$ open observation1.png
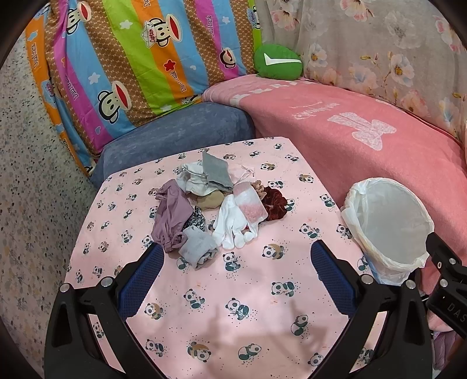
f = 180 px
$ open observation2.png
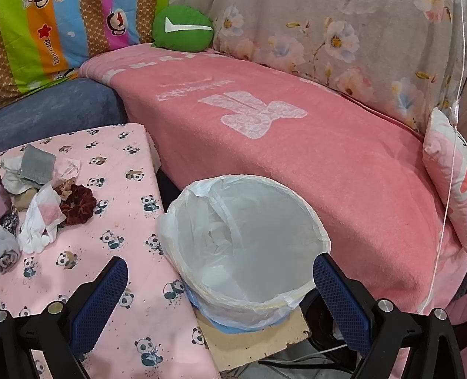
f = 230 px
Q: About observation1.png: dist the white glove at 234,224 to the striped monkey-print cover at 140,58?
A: Roughly 92.5 cm
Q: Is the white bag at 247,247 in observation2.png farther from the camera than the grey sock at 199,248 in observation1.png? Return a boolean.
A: True
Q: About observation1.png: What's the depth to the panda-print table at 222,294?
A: Roughly 24.2 cm
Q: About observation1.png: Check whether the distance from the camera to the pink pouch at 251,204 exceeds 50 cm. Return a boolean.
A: False
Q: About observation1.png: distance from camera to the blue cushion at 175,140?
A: Roughly 68.3 cm
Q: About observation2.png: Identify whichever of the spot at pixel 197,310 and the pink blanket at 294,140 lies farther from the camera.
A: The pink blanket at 294,140
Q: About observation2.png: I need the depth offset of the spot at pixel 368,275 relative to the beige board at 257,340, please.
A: Roughly -7.9 cm
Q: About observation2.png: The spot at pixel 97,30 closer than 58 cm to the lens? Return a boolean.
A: False
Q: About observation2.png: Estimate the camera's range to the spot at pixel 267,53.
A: Roughly 98.0 cm
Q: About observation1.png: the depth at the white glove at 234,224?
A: Roughly 30.2 cm
